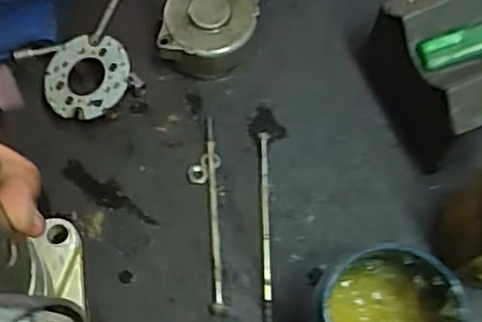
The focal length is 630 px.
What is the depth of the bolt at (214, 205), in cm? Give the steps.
Opposite edges: (209, 117), (217, 314)
Real size ≈ 15.8 cm
Apparent size = √((217 − 209)² + (314 − 117)²) = 197 px
Depth = focal length × real size / apparent size = 630 × 15.8 / 197 = 50.5 cm
